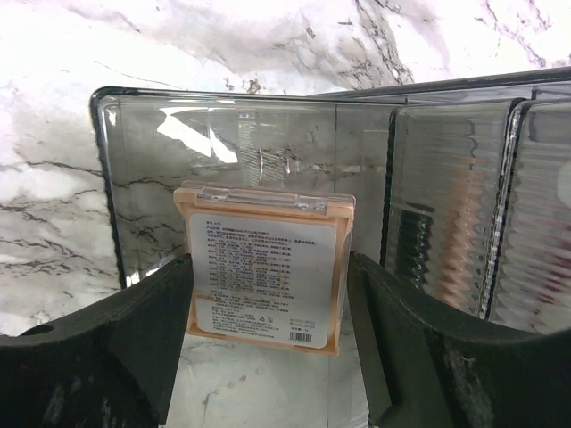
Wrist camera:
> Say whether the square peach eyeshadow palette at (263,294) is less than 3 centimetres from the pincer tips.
Yes.
